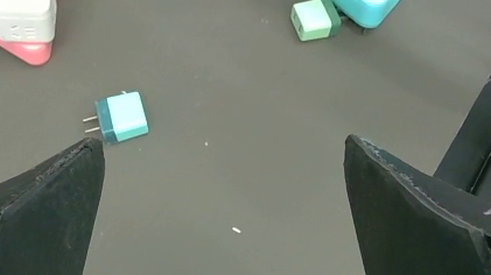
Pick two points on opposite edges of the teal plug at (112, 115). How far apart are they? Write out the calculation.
Physical size ≈ 4.6 cm
Edge pixels: (108, 97), (120, 141)
Size in the image = √((120 - 108)² + (141 - 97)²) = 46 px
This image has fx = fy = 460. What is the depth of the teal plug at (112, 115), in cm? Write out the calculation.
Distance = focal length · physical size / size in the image = 460 · 4.6 / 46 = 46.0 cm
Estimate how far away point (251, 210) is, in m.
0.424
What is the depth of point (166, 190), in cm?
43.4
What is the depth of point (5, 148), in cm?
45.5
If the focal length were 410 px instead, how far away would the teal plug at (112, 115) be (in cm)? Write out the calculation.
Distance = focal length · physical size / size in the image = 410 · 4.6 / 46 = 41.0 cm
